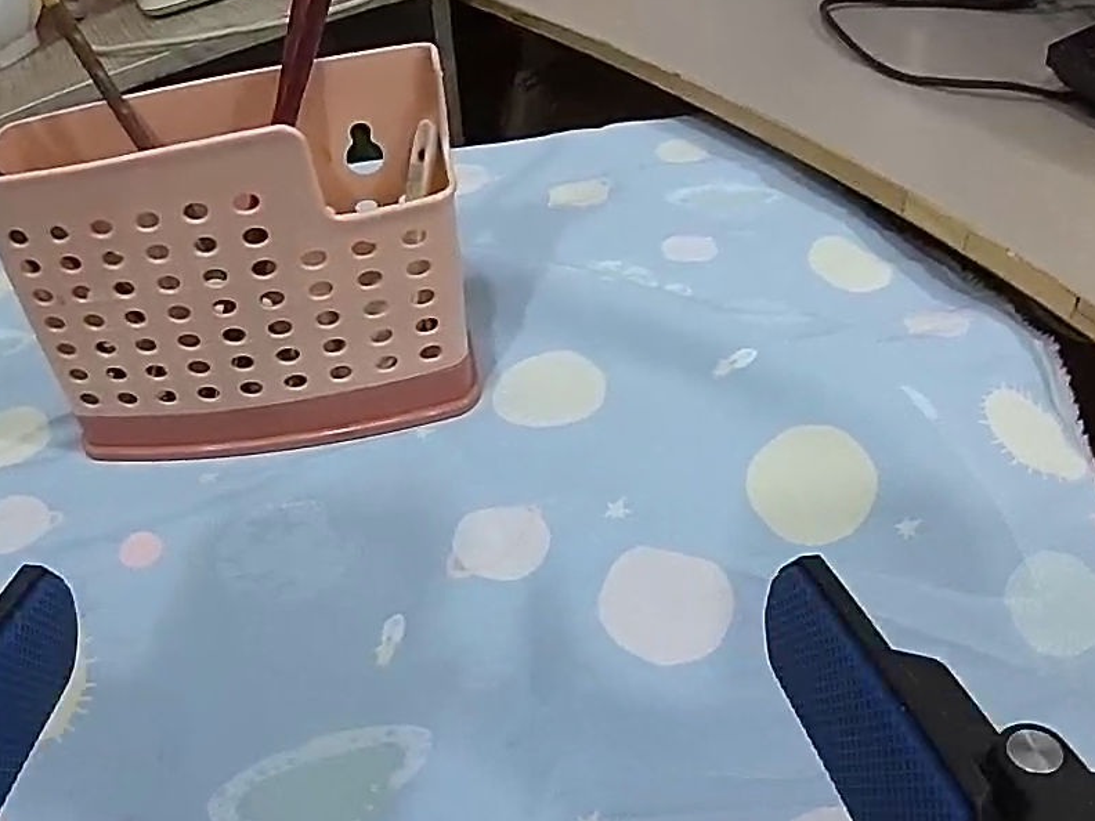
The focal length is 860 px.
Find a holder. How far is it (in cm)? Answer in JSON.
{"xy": [232, 300], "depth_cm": 32.3}
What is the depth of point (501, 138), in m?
0.957
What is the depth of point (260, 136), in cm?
28.2
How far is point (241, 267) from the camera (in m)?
0.315
